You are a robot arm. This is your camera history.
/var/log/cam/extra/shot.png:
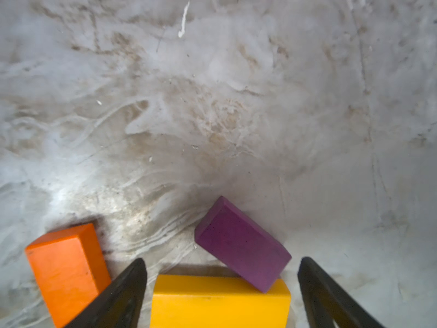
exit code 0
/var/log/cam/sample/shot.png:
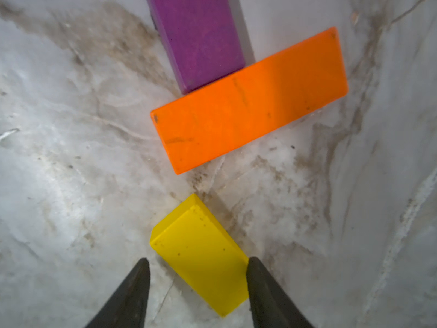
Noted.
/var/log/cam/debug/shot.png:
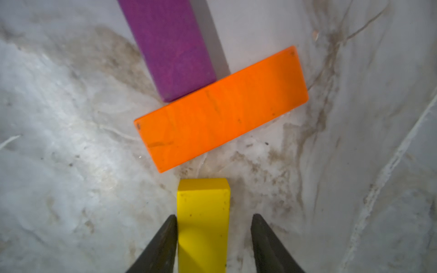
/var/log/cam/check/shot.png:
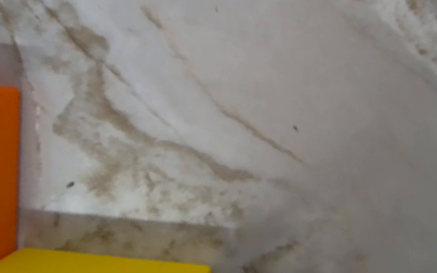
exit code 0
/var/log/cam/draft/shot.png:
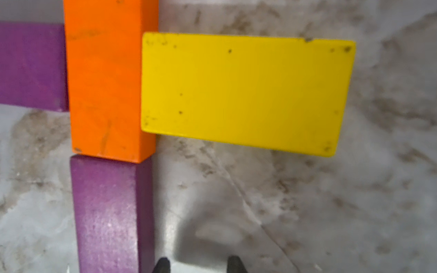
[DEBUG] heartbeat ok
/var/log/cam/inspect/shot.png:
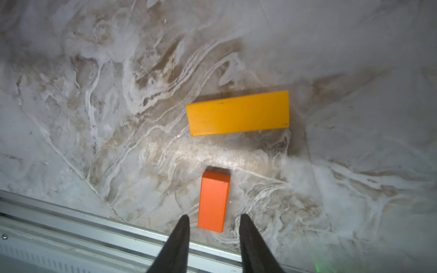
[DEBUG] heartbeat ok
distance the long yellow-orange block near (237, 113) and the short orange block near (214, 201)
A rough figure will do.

My estimate is 9 cm.

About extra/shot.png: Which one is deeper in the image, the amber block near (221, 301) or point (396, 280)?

Point (396, 280) is further away.

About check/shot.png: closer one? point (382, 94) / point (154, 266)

It looks like point (382, 94) is nearer.

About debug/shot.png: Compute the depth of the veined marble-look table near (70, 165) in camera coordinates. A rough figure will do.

About 9 cm from the camera.

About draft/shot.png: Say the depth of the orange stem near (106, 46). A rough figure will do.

7 cm or so.

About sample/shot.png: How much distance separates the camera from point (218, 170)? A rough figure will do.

That's 10 cm.

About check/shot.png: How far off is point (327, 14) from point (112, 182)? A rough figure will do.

Just about 8 cm.

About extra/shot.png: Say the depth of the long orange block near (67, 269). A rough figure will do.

The depth is 10 cm.

